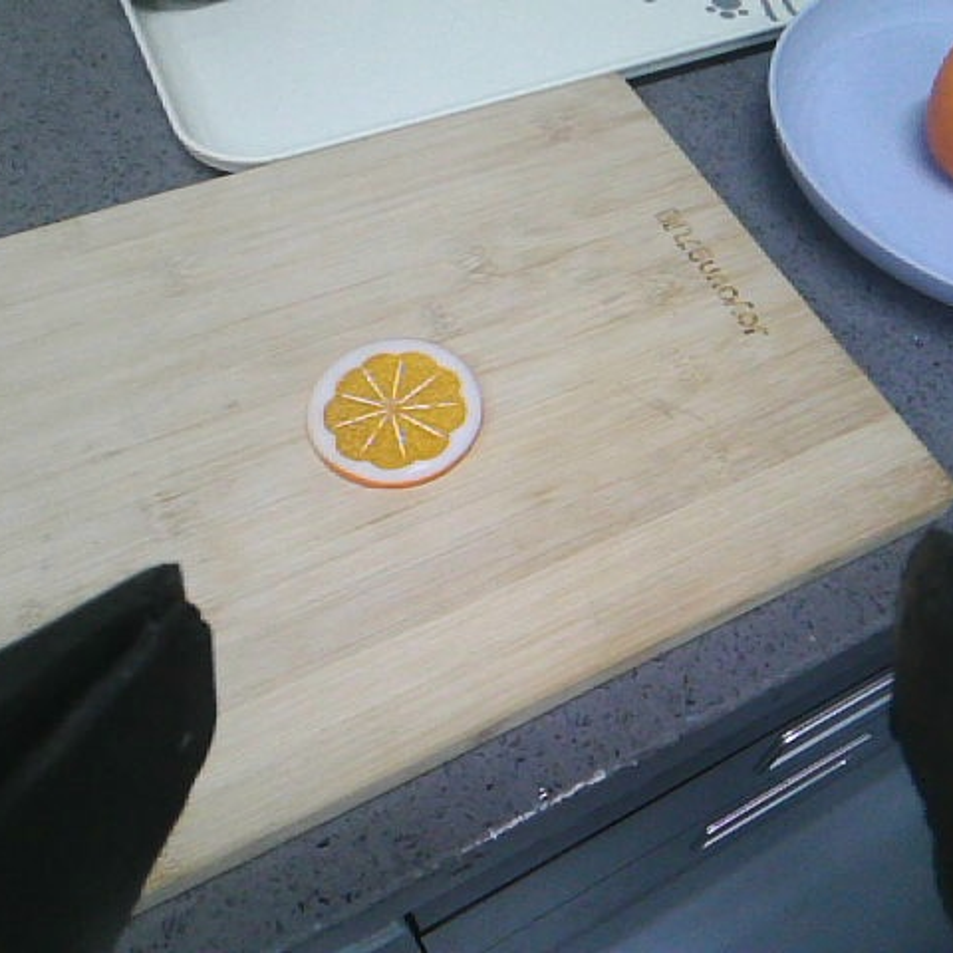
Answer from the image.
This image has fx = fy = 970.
Side to side, the width of the orange slice at [394, 408] is about 56 mm.
Measured from the camera, the orange slice at [394, 408] is 322 mm away.
